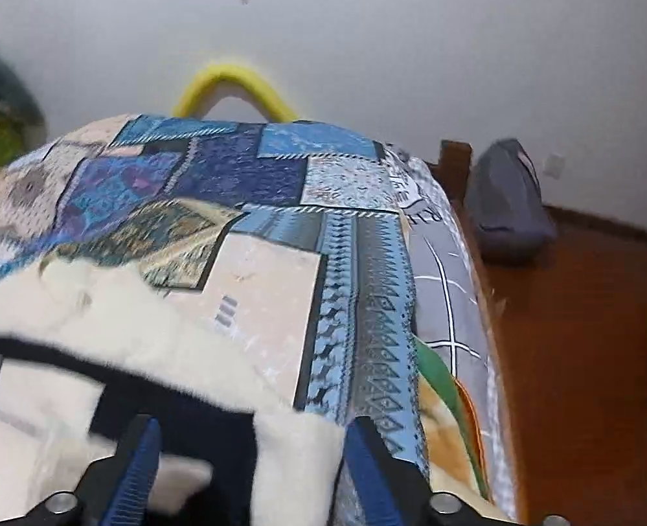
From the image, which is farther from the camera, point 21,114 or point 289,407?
point 21,114

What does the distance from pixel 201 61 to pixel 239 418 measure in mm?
1420

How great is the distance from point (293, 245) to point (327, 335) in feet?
0.454

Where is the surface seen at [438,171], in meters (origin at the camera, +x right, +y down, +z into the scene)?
(0.255, -0.203, 0.842)

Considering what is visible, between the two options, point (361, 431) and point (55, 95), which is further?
point (55, 95)

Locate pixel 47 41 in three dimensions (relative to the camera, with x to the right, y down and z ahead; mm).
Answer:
(-1039, -980, 1167)

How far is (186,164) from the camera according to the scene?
2.064 ft

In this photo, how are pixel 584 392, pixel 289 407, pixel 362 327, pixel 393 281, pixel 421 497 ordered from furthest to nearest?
pixel 584 392 > pixel 393 281 > pixel 362 327 > pixel 289 407 > pixel 421 497

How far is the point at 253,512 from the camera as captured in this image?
167 mm

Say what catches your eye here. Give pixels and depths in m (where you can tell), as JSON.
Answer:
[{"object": "wooden floor", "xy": [605, 340]}, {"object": "sweater", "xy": [54, 390], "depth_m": 0.210}, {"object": "grey bag", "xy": [508, 210], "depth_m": 1.219}]

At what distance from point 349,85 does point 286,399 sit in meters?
1.332

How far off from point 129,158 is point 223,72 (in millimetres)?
818

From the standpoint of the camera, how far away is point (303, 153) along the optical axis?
0.626 m

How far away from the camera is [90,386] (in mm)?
217

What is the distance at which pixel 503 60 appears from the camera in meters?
1.225

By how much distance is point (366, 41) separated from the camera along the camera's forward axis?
4.069 feet

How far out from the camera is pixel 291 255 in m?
0.354

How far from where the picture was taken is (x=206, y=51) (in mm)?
1270
